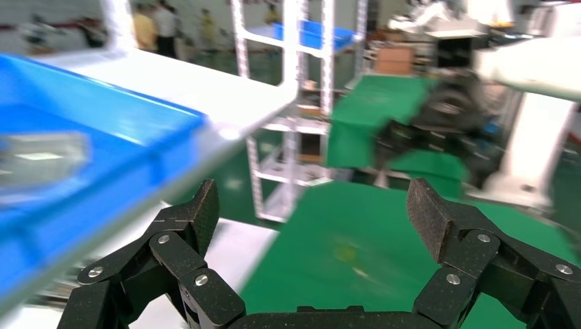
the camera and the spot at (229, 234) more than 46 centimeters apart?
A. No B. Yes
B.

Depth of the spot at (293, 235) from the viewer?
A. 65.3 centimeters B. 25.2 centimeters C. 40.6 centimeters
A.

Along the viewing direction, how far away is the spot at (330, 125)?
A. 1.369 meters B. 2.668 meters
A.

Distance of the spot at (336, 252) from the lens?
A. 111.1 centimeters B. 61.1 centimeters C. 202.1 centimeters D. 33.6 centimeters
B.

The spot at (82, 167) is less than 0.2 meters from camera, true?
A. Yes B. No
B.

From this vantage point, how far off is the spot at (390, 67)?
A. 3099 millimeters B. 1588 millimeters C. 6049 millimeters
A.

